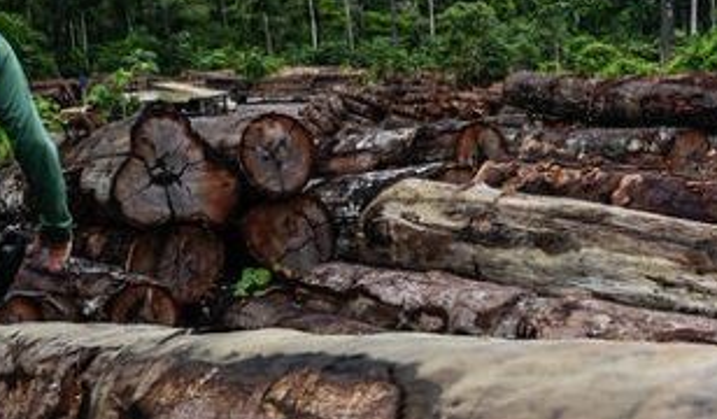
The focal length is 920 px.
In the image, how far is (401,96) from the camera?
17468mm

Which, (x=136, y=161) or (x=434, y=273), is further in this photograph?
(x=136, y=161)

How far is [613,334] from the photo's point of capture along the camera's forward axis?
375 centimetres

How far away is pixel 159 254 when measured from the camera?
6596 mm

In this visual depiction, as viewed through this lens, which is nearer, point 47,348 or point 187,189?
point 47,348

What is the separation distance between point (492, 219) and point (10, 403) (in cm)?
262

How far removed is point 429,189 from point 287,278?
100cm

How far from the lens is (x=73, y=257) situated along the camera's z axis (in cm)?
660

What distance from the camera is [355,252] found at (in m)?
6.07

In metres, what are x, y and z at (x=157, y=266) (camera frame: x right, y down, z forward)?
(-1.28, 0.38, 6.57)

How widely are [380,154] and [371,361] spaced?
5.39 metres

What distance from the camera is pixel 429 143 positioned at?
7.53 m

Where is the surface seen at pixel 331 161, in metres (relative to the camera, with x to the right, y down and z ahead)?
(-0.18, -0.38, 7.51)

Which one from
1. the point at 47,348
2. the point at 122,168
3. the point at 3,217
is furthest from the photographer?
the point at 3,217

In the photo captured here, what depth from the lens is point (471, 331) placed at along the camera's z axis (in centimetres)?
427

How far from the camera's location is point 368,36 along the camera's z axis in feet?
167

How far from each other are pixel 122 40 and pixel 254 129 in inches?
1589

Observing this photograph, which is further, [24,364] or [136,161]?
[136,161]

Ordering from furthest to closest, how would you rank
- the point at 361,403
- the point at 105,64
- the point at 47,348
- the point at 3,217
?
the point at 105,64
the point at 3,217
the point at 47,348
the point at 361,403

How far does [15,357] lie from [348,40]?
4352 centimetres

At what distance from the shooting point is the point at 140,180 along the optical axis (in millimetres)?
6432

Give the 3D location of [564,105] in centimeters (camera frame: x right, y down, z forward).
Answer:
(228, -116, 1003)

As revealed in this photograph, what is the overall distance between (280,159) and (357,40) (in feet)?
144
